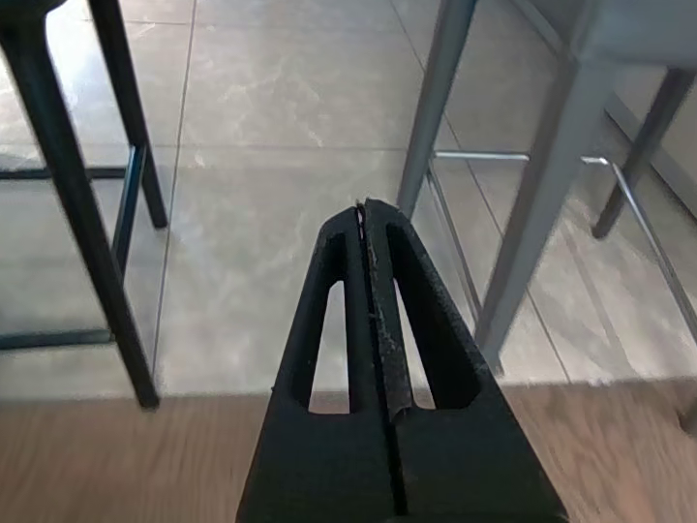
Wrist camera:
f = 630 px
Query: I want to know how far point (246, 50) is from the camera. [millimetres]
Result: 1656
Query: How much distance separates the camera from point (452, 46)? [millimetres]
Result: 920
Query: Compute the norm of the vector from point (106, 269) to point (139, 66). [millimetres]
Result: 1010
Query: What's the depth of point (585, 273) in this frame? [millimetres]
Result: 1166
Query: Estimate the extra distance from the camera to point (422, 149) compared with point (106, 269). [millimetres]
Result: 346
